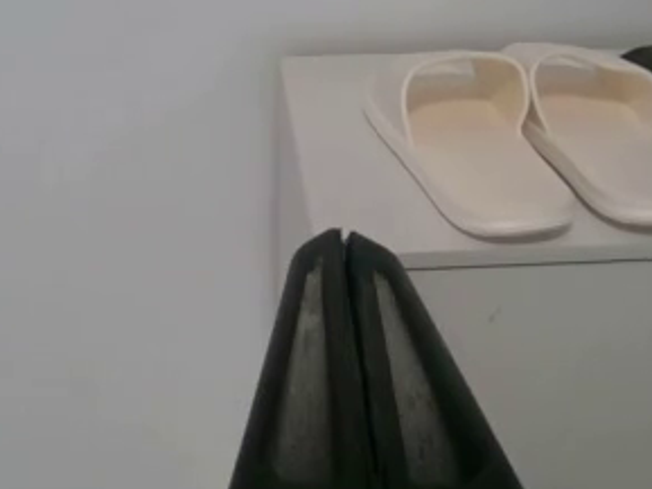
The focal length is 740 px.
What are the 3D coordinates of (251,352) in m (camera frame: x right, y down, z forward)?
(-0.065, 0.092, 0.615)

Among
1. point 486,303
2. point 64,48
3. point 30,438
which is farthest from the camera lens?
point 30,438

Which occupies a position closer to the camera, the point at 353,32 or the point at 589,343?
the point at 589,343

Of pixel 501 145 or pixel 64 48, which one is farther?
pixel 64 48

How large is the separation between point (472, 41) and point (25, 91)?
0.990 feet

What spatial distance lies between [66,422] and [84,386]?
4.8 centimetres

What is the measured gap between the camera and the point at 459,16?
1.643ft

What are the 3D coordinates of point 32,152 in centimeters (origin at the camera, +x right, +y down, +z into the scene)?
(-20.4, -6.4, 49.7)

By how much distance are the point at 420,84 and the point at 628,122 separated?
0.108 meters

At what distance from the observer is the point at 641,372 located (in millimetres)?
357

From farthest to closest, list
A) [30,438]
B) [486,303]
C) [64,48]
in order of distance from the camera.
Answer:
1. [30,438]
2. [64,48]
3. [486,303]

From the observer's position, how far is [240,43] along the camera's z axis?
484 mm

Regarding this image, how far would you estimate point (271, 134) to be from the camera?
51.6 centimetres

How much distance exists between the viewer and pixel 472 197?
313 millimetres

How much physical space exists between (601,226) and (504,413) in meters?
0.102

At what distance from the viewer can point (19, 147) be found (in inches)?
19.44

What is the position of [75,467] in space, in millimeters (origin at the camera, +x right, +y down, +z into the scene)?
(-239, 212, 666)

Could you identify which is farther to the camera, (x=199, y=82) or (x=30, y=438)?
(x=30, y=438)

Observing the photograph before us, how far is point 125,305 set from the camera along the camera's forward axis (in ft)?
1.887

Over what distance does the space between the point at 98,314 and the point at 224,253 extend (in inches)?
4.58

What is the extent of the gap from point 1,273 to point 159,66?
0.205m

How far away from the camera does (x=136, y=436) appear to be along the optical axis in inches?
25.77

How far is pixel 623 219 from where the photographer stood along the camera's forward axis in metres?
0.316
